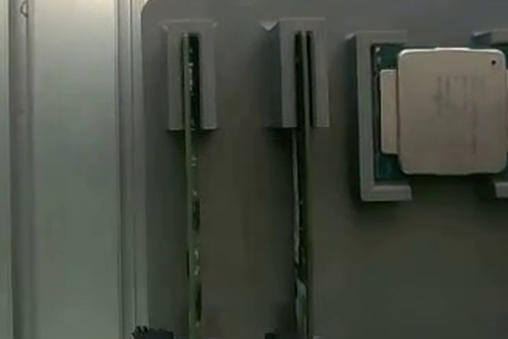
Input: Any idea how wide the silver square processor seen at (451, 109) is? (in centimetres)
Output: 3.8
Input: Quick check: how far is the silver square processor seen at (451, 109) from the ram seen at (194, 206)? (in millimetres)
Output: 93
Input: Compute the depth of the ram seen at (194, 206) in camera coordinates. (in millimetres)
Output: 201
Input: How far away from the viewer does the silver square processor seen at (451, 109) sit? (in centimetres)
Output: 20.6
